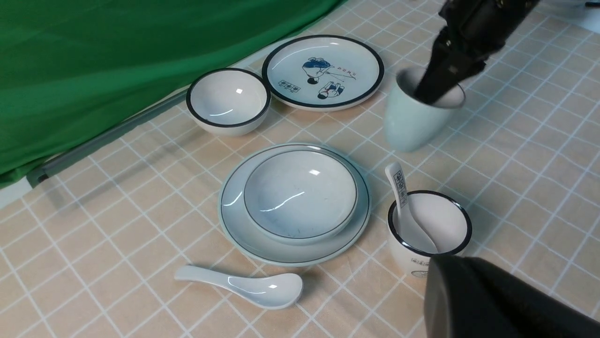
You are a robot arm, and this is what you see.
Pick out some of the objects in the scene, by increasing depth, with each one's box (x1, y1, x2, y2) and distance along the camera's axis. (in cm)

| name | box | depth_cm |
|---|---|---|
| white ceramic spoon | [175, 266, 303, 310] | 43.5 |
| white ceramic spoon | [384, 162, 439, 254] | 43.5 |
| light blue plate | [218, 143, 372, 267] | 47.1 |
| green cloth | [0, 0, 345, 188] | 55.4 |

